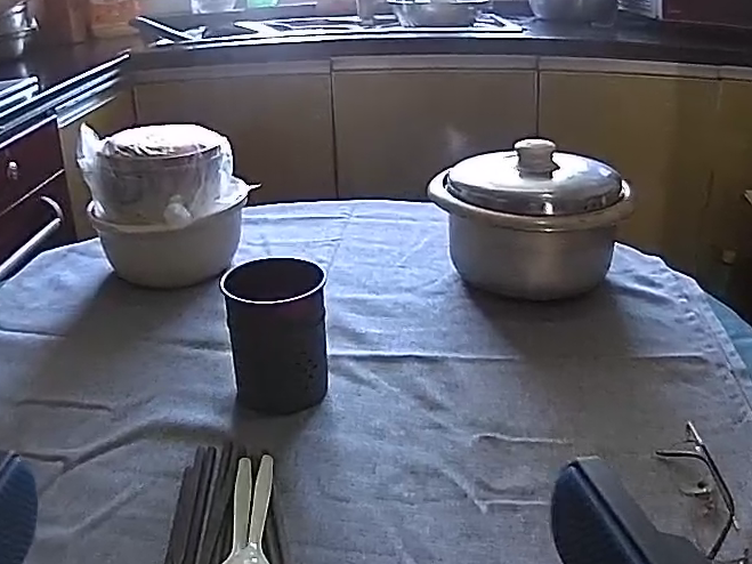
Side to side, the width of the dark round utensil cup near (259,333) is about 73 millimetres.
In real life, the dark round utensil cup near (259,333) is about 125 millimetres long.
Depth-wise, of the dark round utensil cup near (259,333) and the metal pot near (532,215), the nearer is the dark round utensil cup.
